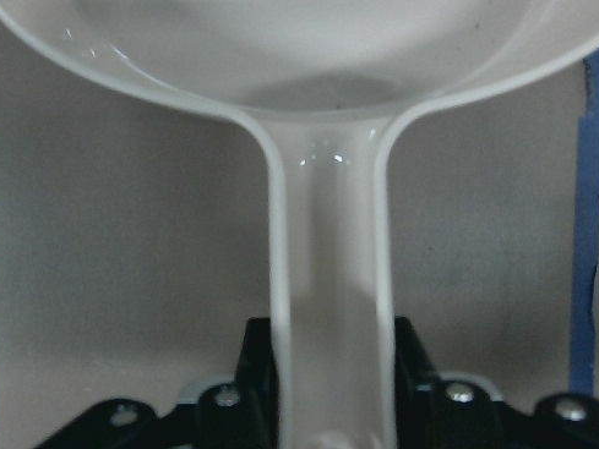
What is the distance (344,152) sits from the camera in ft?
0.497

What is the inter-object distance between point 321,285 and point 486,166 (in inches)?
4.27

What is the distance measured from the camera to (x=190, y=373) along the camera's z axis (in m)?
0.215

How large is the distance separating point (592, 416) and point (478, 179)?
13.2 cm

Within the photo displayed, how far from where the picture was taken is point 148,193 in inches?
8.56

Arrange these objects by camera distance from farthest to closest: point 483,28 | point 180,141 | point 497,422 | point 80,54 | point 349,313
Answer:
point 180,141
point 483,28
point 80,54
point 349,313
point 497,422

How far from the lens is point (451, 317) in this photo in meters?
0.221

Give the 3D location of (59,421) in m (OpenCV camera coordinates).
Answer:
(-0.092, 0.076, 0.213)

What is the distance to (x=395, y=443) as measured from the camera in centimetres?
13.1

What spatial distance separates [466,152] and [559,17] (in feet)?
0.195

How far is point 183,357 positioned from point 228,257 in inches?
1.66

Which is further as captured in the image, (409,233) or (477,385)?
(409,233)

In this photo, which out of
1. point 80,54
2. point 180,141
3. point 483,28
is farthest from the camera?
point 180,141

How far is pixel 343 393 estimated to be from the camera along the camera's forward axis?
14.4 centimetres

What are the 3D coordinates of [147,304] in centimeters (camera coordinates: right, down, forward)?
(-5.8, 3.1, 21.6)

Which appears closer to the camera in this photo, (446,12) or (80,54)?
(80,54)

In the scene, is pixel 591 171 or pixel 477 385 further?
pixel 591 171

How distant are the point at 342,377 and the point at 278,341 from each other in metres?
0.021

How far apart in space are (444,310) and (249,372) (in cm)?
11.8

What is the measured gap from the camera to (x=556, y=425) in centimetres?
10.2

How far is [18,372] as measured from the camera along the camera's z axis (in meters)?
0.212

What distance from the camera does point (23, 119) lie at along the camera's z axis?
216 mm

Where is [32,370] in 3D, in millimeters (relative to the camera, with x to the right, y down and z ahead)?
(-102, 56, 213)
